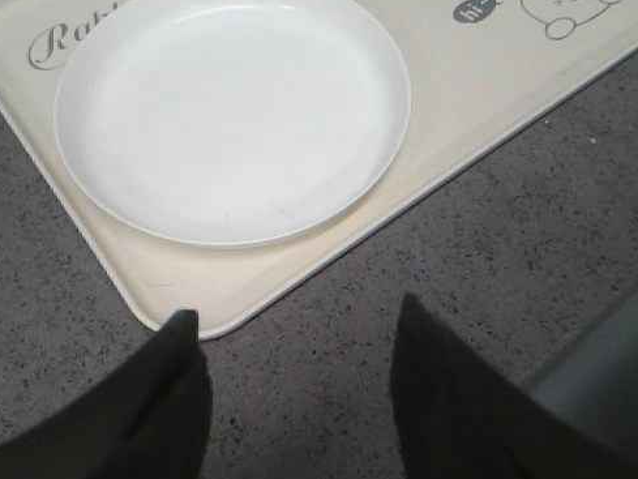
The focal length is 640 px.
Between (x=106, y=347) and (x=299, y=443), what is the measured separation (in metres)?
0.096

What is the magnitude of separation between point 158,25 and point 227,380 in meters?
0.214

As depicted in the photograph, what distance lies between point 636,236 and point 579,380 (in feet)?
0.266

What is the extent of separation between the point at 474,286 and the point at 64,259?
0.196 meters

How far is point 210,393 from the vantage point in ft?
0.398

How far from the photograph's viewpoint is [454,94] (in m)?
0.353

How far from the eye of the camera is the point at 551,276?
30.4cm

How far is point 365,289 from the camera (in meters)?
0.301

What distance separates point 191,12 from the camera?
1.231 feet

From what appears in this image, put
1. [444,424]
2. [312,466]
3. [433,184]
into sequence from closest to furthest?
[444,424]
[312,466]
[433,184]

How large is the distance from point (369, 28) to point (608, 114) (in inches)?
5.42

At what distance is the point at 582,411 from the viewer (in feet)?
0.899

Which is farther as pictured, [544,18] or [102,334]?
[544,18]

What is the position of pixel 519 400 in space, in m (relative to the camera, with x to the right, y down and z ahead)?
(0.027, 0.022, 0.089)

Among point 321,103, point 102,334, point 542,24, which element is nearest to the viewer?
point 102,334

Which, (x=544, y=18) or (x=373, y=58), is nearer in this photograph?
(x=373, y=58)

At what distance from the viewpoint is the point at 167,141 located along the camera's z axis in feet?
1.105

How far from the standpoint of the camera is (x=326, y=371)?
28.2 cm

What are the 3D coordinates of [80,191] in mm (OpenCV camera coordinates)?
(-121, -25, 322)

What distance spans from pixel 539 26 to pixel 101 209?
0.885 ft

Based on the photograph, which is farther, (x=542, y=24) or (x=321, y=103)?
(x=542, y=24)

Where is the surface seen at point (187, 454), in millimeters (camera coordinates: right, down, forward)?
(-21, 34, 104)

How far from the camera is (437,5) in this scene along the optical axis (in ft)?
1.266
